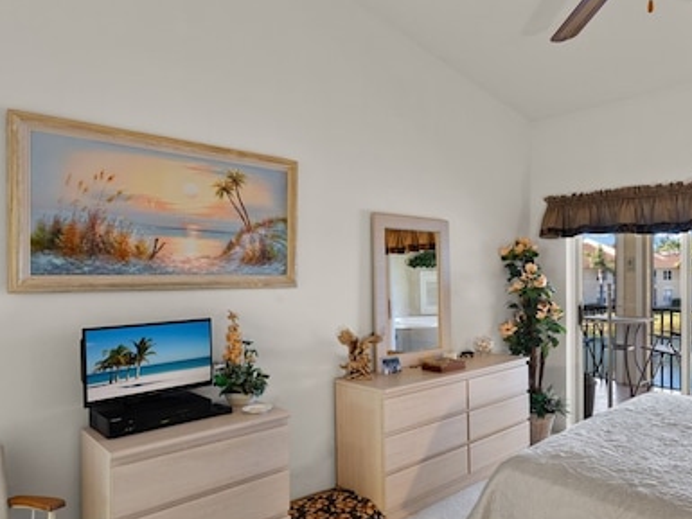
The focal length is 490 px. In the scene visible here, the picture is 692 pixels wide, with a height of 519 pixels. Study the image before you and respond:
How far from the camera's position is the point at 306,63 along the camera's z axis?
315 cm

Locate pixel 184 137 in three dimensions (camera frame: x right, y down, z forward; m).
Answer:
(-0.82, -0.62, 2.67)

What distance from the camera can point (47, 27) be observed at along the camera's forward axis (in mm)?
2318

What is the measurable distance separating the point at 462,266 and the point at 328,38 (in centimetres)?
196

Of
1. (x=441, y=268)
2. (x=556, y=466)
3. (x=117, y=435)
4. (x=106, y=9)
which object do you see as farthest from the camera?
(x=441, y=268)

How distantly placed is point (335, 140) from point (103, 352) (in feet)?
6.04

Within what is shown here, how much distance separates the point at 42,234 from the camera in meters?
2.24

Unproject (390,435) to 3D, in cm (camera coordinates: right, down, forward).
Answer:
(27, 103, 281)

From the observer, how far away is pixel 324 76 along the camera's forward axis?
323cm

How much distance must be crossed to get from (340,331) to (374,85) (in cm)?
171

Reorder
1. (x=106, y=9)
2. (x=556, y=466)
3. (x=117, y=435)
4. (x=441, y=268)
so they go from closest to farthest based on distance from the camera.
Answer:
(x=556, y=466) < (x=117, y=435) < (x=106, y=9) < (x=441, y=268)

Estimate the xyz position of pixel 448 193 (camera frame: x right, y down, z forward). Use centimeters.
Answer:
(83, -52, 392)

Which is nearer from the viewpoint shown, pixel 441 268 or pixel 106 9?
pixel 106 9

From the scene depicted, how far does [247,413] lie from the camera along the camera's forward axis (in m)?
2.37

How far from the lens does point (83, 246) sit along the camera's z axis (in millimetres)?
2335

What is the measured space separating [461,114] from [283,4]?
65.3 inches

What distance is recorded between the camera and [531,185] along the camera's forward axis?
4.57 meters

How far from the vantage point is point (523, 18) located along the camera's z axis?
3166 mm

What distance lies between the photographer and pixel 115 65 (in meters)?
2.48

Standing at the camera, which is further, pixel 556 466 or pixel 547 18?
pixel 547 18

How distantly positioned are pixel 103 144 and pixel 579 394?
4.16 m

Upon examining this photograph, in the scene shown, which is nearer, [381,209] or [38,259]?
[38,259]

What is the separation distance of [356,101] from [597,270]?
2.66m
